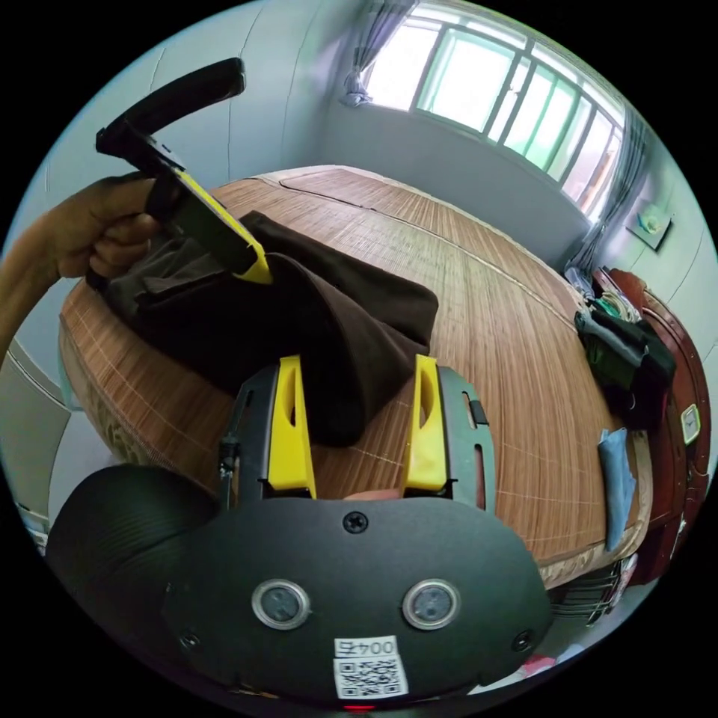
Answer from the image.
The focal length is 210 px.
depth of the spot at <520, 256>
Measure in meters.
Depth: 1.010 m.
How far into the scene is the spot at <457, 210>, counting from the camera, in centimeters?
Its depth is about 112.9 cm.
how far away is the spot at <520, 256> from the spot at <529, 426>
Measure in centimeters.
That's roughly 128.9 cm.
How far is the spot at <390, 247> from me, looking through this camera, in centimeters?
I'd estimate 52.7 cm.
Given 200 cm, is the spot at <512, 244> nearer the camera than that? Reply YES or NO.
YES
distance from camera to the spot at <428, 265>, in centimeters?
About 52.2 cm from the camera.
